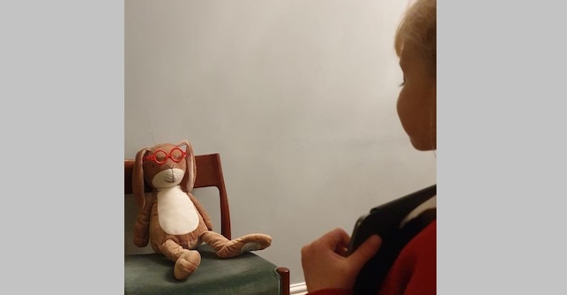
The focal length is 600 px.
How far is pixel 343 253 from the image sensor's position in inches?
35.9

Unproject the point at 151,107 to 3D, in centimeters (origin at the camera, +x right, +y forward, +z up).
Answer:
(-25, 114, 8)

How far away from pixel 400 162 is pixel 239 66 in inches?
15.3

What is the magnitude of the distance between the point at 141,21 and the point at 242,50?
0.64 feet

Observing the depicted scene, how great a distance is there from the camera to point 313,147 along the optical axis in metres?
1.06

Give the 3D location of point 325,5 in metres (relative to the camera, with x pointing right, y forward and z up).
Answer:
(0.07, 1.05, 0.25)

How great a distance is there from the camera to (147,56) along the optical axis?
44.4 inches

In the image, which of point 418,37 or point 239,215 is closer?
point 418,37

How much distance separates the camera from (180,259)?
129cm

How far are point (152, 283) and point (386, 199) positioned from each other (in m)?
0.58

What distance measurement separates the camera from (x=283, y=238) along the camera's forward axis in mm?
1089

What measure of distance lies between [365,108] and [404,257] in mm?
267

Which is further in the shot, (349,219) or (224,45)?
(224,45)

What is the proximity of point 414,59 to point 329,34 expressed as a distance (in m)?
0.23

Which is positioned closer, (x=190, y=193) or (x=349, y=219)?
(x=349, y=219)

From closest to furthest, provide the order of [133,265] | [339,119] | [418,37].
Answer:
[418,37], [339,119], [133,265]

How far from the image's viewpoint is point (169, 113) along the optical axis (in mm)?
1156

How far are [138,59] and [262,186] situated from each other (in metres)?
0.34

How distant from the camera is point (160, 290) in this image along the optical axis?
1245mm

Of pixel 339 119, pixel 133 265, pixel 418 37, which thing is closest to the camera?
pixel 418 37

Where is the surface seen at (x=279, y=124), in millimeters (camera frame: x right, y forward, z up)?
(-8, 1119, 42)

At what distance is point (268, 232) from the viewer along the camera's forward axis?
45.8 inches

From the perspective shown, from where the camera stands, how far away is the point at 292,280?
1.08 metres
